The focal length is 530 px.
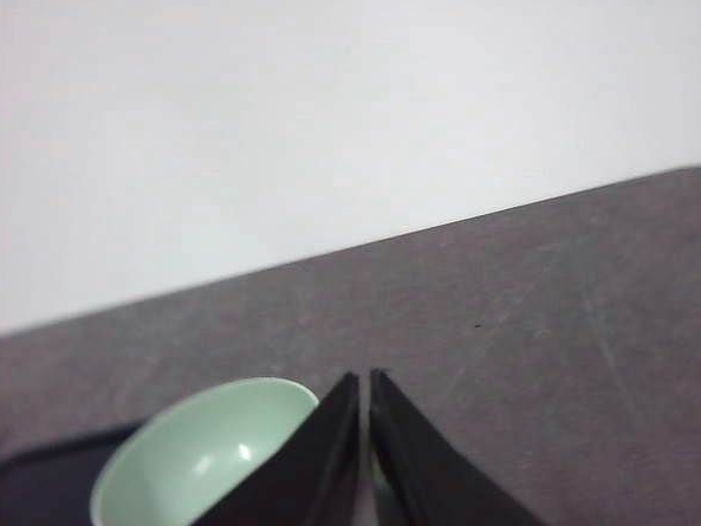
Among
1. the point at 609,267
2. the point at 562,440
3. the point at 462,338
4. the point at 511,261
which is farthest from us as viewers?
the point at 511,261

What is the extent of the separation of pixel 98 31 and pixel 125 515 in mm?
565

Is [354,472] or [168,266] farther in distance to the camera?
[168,266]

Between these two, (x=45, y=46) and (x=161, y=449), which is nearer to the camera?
(x=161, y=449)

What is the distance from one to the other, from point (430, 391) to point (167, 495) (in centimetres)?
19.6

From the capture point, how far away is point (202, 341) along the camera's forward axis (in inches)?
23.46

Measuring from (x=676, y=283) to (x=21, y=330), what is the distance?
2.737 feet

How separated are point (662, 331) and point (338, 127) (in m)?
0.45

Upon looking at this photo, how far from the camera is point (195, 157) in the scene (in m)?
0.71

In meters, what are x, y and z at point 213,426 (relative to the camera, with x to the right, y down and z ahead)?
(-0.098, 0.117, 0.388)

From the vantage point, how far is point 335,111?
682 millimetres

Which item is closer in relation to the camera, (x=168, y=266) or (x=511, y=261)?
(x=511, y=261)

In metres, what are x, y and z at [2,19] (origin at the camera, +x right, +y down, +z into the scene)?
(-0.415, -0.291, 0.645)

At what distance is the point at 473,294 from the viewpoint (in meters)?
0.53

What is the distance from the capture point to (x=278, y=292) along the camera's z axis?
26.24 inches

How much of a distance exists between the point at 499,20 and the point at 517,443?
1.684ft

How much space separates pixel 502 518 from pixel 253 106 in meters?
0.67

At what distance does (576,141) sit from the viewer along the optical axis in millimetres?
693

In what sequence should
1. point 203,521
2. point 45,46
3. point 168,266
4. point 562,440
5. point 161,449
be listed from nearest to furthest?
point 203,521 → point 562,440 → point 161,449 → point 45,46 → point 168,266

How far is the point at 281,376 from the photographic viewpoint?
1.584ft

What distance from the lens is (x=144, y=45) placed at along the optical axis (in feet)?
2.15

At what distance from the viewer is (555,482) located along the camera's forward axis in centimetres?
29.8

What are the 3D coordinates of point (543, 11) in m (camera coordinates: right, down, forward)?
(0.230, -0.301, 0.636)
